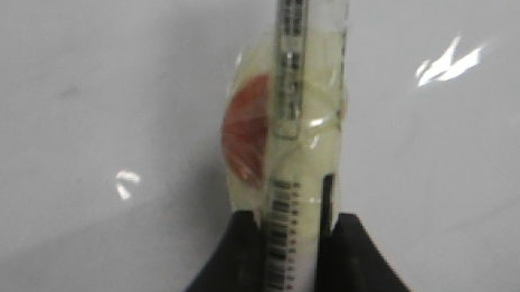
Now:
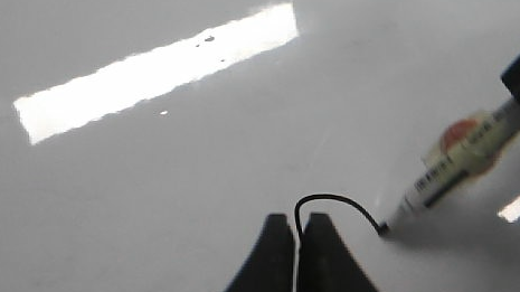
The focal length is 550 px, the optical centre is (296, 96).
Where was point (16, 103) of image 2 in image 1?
out of view
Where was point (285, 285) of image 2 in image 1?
on the gripper
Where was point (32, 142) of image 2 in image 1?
out of view
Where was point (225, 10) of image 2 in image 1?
out of view
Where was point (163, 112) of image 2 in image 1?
out of view
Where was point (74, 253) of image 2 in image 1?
out of view
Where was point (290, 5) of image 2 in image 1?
out of view
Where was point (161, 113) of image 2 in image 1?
out of view
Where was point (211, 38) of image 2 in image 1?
out of view
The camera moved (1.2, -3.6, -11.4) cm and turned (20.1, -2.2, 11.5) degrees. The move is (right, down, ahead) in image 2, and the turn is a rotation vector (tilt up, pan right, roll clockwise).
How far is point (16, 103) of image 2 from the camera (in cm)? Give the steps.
In image 1: out of view, so can't triangulate
Estimated depth: about 27.2 cm
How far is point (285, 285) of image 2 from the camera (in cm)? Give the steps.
In image 1: it moves with the camera, so can't triangulate
Estimated depth: about 8.4 cm
